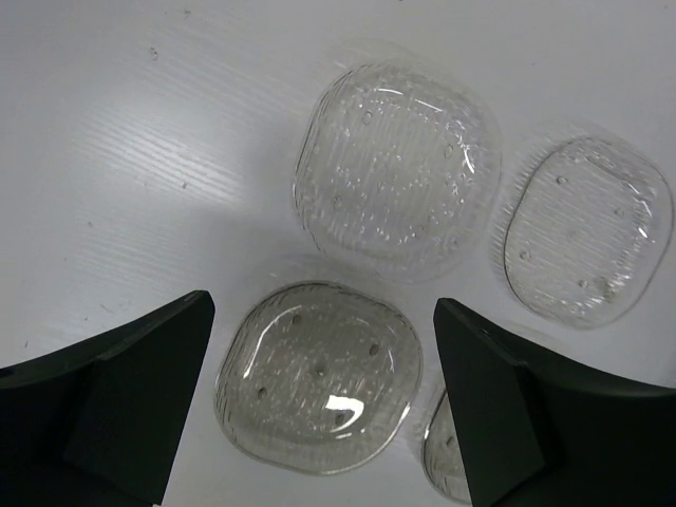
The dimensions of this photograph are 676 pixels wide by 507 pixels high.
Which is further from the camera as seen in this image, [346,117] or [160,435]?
[346,117]

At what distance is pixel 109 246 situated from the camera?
27.1 cm

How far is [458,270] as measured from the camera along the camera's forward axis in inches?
12.67

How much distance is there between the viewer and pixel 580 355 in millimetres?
358

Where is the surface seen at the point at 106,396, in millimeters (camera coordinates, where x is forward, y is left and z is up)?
(84, 48, -29)

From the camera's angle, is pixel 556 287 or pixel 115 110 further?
pixel 556 287

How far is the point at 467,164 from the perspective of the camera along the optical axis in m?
0.307

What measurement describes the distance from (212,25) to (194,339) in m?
0.214

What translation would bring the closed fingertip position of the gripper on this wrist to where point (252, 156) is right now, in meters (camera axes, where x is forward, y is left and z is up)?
(0.129, 0.051, 0.084)

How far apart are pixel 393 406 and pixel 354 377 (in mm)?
43

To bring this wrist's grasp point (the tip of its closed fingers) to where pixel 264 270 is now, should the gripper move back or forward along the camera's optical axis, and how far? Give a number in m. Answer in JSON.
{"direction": "forward", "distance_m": 0.144}

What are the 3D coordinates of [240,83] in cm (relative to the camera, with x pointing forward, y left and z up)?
(26.8, 6.4, 11.3)

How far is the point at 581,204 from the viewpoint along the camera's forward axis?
13.06 inches

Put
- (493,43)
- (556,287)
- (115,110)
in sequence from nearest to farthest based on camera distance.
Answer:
(115,110) → (493,43) → (556,287)

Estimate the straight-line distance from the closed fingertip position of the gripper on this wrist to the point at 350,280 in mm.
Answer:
158

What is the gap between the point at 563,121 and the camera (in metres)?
0.316

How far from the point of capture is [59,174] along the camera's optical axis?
25.8 cm

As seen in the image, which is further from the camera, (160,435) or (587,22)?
(587,22)

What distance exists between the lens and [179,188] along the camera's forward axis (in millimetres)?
273

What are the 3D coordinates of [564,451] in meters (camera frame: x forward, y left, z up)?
(0.065, -0.036, -0.031)

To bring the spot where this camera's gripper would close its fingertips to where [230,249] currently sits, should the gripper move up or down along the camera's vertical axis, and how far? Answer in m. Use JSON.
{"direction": "up", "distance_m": 0.022}

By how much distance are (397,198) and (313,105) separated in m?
0.088

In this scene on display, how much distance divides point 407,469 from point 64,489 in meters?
0.320

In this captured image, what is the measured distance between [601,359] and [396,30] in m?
0.323

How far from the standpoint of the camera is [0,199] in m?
0.254

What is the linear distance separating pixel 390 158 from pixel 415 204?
3.8 centimetres

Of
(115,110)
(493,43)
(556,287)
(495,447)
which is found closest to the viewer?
(495,447)
